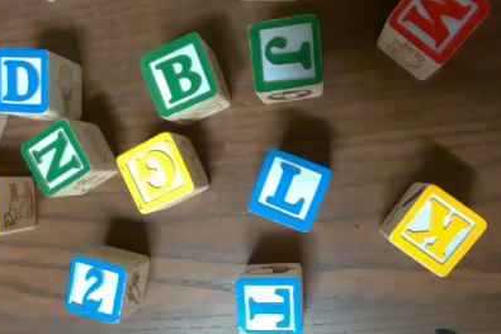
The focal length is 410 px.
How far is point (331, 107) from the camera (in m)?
0.206
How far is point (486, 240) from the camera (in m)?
0.202
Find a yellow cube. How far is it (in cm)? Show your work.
Pixel: (160, 165)
Endpoints: (147, 141), (178, 202)
Apparent size = √((178 − 147)² + (202 − 141)²) = 68 px
True size ≈ 3.2 cm
Depth = focal length × true size ÷ apparent size = 410 × 3.2 ÷ 68 = 19.3 cm
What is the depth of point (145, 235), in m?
0.230
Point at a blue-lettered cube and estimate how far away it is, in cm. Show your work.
Pixel: (293, 180)
Endpoints: (278, 223), (302, 158)
Apparent size = √((302 − 278)² + (223 − 158)²) = 69 px
True size ≈ 3.0 cm
Depth = focal length × true size ÷ apparent size = 410 × 3.0 ÷ 69 = 17.8 cm
